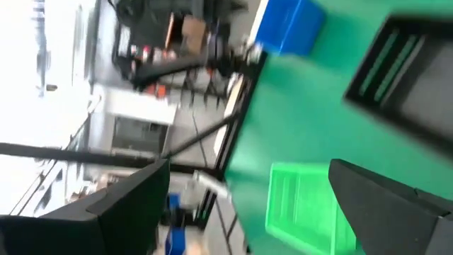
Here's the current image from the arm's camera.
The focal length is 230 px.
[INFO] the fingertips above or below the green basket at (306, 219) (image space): above
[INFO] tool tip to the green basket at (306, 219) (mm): 339
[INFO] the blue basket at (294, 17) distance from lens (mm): 414
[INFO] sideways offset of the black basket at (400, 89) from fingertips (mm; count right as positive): 202
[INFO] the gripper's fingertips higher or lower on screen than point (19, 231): higher
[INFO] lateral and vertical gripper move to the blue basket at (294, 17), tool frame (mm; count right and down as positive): (111, -100)
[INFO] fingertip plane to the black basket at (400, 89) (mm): 183
